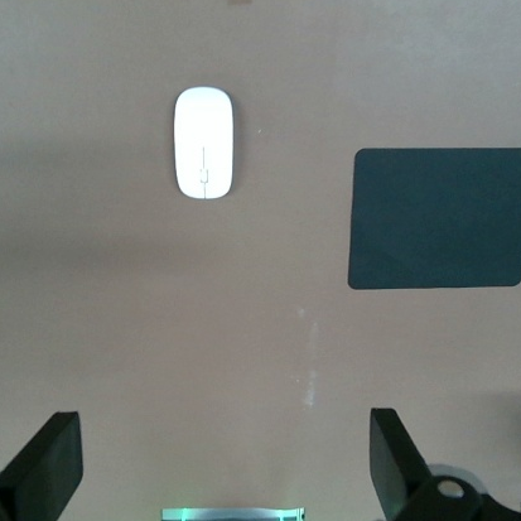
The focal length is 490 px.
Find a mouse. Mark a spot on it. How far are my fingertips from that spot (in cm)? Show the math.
Where the fingertips would meet: pixel (228, 418), depth ~ 16.4 cm
Mouse: pixel (202, 114), depth ~ 48.3 cm
Forward = object depth - fingertip depth = 48.3 - 16.4 = 31.9 cm
Right of the fingertips ~ -4.5 cm
Down from the fingertips ~ -18.0 cm
Total distance = sqrt(forward**2 + right**2 + down**2) = sqrt(31.9**2 + (-4.5)**2 + (-18.0)**2) = 36.9 cm
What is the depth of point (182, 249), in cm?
54.2
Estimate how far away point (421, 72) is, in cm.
49.0
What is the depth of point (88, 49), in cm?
47.2
